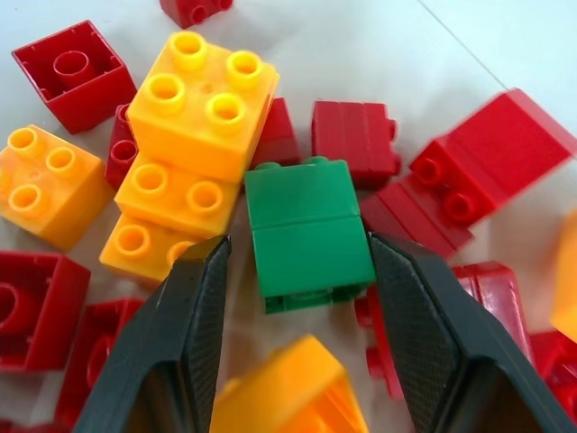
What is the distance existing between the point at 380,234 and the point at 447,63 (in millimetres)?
110

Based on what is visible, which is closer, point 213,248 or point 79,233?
point 213,248

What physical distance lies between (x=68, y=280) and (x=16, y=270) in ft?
0.045

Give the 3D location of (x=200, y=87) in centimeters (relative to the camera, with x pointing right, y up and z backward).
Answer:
(-2.2, 3.4, -9.5)

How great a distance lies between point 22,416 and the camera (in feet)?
0.318

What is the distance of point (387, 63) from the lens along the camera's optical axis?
0.156 metres

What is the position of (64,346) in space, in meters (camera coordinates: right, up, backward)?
(-0.061, -0.036, -0.098)

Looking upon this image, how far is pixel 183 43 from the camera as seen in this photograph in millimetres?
95

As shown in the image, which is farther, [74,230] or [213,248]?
[74,230]

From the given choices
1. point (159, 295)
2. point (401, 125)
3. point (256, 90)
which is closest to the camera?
point (159, 295)

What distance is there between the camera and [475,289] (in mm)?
99

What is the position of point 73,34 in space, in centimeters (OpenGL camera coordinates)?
(-7.2, 6.2, -12.1)

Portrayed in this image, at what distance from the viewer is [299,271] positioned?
9.4cm

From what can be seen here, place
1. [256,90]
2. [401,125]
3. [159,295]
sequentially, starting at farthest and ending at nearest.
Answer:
[401,125] > [256,90] > [159,295]

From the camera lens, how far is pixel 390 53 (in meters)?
0.158

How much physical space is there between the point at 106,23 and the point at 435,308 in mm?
172

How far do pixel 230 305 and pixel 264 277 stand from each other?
0.026 metres

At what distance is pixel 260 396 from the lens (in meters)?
0.080

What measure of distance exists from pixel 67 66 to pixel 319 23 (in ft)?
0.349

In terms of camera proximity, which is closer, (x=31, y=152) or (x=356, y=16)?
(x=31, y=152)

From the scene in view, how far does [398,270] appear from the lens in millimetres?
79

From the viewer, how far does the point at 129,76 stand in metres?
0.123
